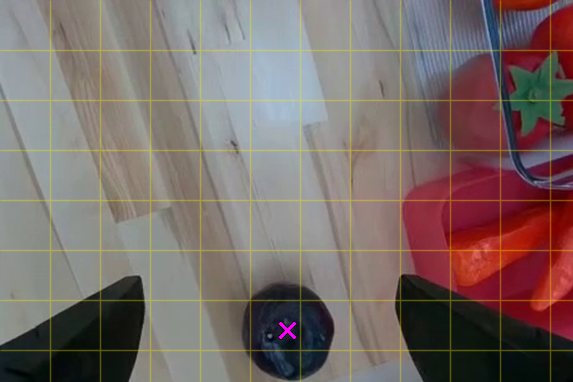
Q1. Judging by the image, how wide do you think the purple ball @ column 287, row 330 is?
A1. Best guess: 6.3 centimetres.

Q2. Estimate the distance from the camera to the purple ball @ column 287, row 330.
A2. About 26.9 centimetres.

